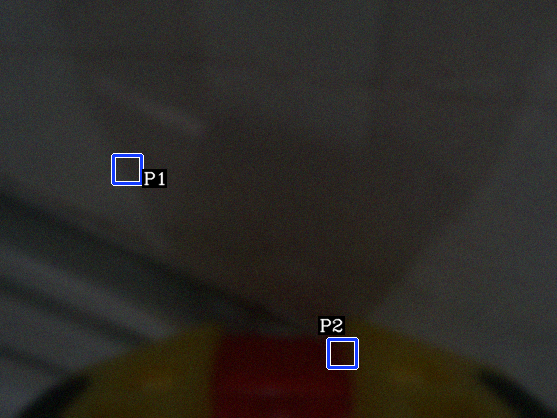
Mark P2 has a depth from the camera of 0.08 meters.
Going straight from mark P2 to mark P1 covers 0.07 meters.
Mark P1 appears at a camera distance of 0.08 meters.
